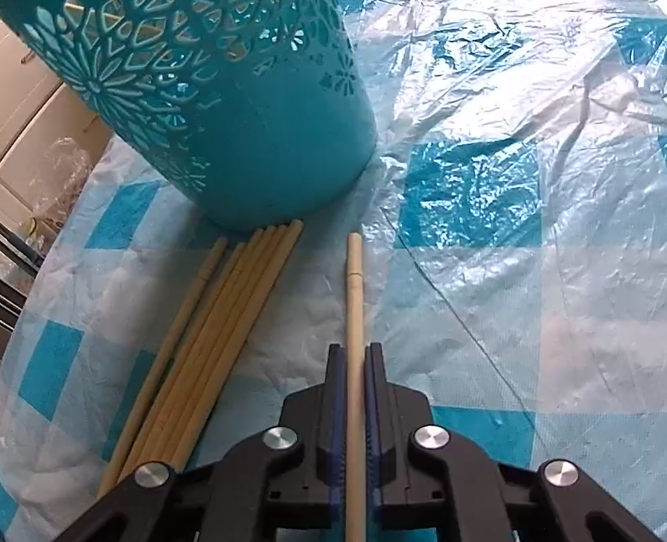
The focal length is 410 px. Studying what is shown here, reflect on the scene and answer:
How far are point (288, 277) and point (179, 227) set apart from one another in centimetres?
8.8

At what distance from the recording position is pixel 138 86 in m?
0.112

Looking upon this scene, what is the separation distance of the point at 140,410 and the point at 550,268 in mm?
167

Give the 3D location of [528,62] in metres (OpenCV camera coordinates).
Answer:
(0.101, -0.109, 0.178)

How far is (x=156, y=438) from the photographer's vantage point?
14.3 centimetres

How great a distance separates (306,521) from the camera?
0.067m

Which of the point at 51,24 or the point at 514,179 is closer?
the point at 51,24

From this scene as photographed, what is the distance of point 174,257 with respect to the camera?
0.203m

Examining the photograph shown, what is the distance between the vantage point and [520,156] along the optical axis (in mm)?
150

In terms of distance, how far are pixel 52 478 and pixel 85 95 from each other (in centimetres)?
17.9

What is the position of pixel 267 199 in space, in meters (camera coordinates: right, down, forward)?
(-0.027, -0.030, 0.167)

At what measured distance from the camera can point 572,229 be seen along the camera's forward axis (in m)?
0.125

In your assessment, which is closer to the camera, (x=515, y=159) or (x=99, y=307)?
(x=515, y=159)

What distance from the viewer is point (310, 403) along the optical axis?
0.314 ft

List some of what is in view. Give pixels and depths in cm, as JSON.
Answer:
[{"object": "basket", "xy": [197, 31], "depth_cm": 10.3}]

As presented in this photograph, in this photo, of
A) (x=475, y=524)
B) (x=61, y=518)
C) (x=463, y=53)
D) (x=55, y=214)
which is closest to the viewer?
(x=475, y=524)

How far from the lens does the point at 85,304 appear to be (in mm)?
216

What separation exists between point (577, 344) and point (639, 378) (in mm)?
23
